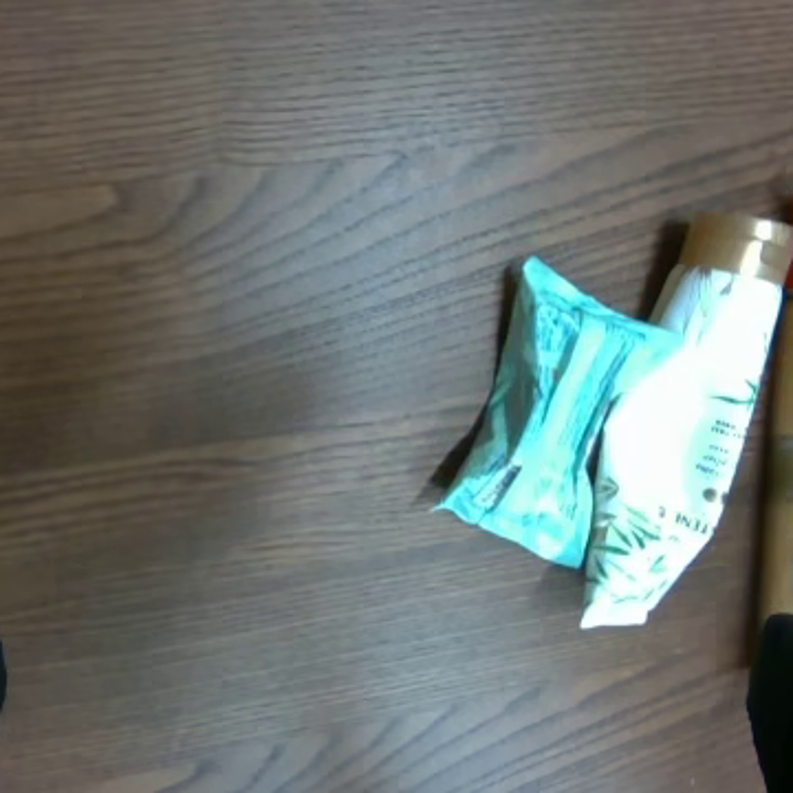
[request] Project the fingertip-to-teal packet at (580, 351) vector onto the approach axis: how long is it?
[reply] Only counting the approach direction, the teal packet is forward of the fingertip plane by 23.1 centimetres.
[request] Lateral offset direction of the teal packet relative to the TCP: left or right?
[reply] The teal packet lies to the gripper's right.
